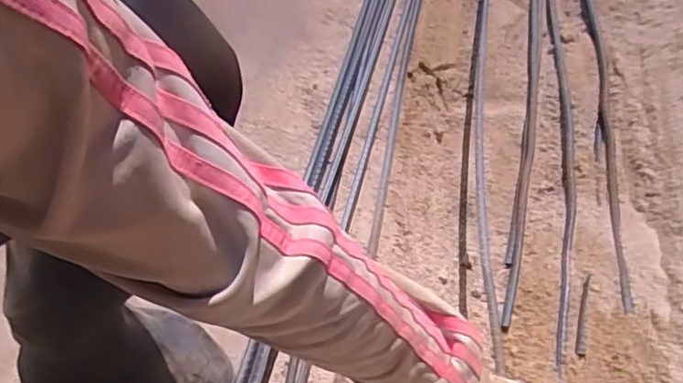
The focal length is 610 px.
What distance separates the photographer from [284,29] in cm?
107.5

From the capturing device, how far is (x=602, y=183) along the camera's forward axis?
872mm

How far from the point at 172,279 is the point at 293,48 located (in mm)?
784

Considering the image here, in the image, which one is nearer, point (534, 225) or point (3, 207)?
point (3, 207)

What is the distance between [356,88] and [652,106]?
44.4 centimetres

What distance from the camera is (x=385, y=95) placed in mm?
953

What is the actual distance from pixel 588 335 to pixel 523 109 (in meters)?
0.423

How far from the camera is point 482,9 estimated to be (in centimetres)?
112.2

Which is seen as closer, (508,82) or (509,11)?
(508,82)

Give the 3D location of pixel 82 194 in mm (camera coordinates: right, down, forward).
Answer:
(-111, 1, 264)

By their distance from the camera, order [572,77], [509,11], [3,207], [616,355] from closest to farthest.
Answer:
1. [3,207]
2. [616,355]
3. [572,77]
4. [509,11]

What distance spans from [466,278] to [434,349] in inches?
14.10

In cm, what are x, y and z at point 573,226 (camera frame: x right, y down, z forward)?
(32.1, 4.9, 83.3)

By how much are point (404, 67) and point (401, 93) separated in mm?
57

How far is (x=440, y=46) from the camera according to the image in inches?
40.75

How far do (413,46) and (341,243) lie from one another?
0.715 m

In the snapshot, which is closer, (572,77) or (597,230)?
(597,230)

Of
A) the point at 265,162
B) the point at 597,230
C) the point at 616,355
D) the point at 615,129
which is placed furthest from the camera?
the point at 615,129

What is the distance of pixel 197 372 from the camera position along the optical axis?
0.651m

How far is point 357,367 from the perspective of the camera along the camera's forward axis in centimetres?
42.5

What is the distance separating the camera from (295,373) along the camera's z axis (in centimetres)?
67.5

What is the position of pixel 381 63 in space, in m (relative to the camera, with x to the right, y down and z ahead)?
(0.065, -0.208, 0.994)

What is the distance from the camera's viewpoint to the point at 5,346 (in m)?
0.701
